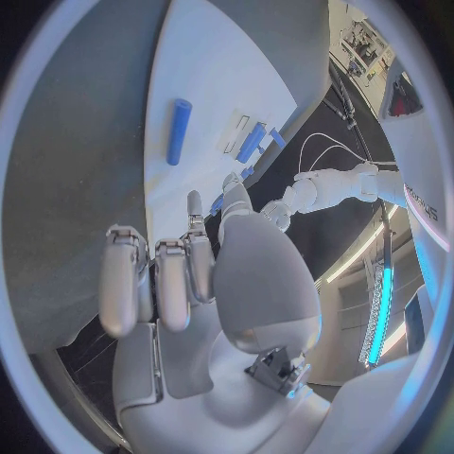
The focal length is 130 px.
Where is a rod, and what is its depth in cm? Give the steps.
Location: (178, 131)
Edge pixels: (173, 165), (183, 100)
Apparent size = sqrt((183 - 173)**2 + (165 - 100)**2) = 66 px
True size ~ 4.9 cm
Depth = focal length * true size / apparent size = 130 * 4.9 / 66 = 9.7 cm
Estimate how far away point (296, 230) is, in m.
1.033
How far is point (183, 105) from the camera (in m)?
0.077
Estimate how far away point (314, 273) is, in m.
1.086
